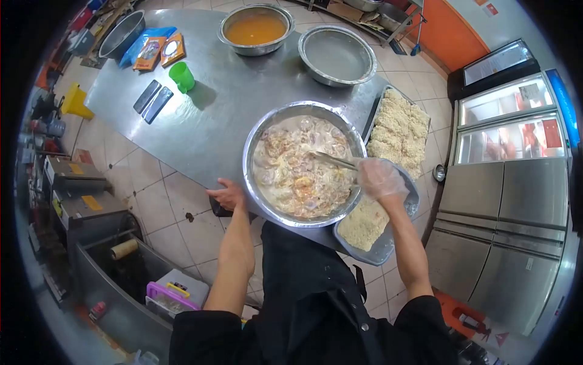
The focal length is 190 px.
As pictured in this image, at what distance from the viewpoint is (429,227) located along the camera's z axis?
1.70 meters

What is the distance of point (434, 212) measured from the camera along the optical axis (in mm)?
1738

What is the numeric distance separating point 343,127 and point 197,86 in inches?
23.93

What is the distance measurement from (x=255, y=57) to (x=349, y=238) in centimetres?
84.0

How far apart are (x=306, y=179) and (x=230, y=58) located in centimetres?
63.2

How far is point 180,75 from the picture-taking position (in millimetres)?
468

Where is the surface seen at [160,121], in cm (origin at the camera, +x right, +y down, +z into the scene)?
(-59.0, -28.5, 58.0)

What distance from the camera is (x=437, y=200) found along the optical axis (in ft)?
5.66

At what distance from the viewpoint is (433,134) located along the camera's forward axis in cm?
188.8

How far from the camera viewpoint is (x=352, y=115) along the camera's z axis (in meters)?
0.70

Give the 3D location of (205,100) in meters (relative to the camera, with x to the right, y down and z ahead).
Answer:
(-0.379, -0.353, 0.607)

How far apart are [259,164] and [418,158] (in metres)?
0.61

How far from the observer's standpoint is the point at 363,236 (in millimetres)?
681

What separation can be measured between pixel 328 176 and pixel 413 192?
35.8 cm

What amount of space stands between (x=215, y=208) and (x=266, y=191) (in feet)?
1.69

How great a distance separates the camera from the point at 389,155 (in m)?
0.62

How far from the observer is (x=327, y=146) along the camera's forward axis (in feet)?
1.99

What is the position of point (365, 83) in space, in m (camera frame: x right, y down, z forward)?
(0.296, -0.484, 0.717)
